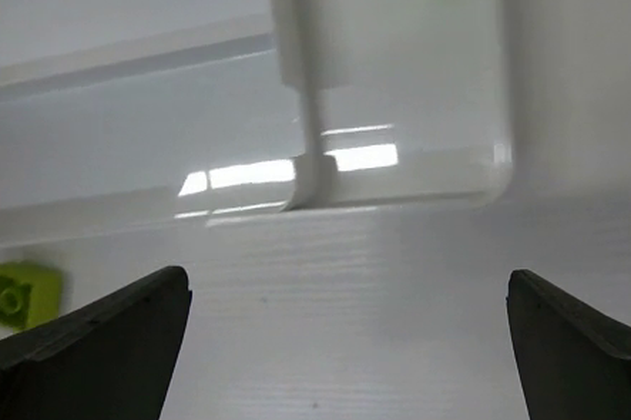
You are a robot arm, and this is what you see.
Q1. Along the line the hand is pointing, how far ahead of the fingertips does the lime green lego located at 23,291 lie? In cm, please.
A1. around 7.8 cm

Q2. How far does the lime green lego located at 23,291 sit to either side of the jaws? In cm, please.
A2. left 18.2 cm

